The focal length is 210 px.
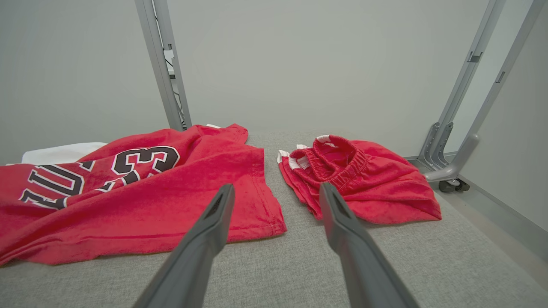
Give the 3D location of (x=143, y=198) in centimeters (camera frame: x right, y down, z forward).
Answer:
(-13.1, 4.7, 21.6)

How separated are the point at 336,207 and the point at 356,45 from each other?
693mm

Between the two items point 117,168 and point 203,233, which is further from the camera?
point 117,168

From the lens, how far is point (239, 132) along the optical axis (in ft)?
1.256

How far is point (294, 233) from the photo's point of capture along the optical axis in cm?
20.5

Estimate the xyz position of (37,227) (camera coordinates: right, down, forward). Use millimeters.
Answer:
(-199, 63, 171)

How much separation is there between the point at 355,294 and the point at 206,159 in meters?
0.217

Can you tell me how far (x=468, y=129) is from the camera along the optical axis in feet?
2.693

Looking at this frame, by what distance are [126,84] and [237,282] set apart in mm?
624

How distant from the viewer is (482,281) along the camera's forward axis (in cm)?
17.8

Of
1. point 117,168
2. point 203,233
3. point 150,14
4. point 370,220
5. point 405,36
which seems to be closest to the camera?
point 203,233

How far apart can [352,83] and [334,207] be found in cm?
70.4

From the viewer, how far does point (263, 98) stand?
675 mm

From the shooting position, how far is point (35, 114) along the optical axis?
56.0 cm

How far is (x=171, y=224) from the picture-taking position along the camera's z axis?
20.2 cm

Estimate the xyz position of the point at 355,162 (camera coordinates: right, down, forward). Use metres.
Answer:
(0.089, 0.010, 0.224)

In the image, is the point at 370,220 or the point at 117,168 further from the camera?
the point at 117,168

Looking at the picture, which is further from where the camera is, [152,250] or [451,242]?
[451,242]

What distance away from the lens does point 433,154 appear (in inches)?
36.03

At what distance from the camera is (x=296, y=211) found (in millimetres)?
231

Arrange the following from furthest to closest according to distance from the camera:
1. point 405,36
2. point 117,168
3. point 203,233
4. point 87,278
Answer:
point 405,36 > point 117,168 > point 87,278 > point 203,233

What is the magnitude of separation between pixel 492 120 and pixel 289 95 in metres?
0.672

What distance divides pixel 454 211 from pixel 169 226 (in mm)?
325
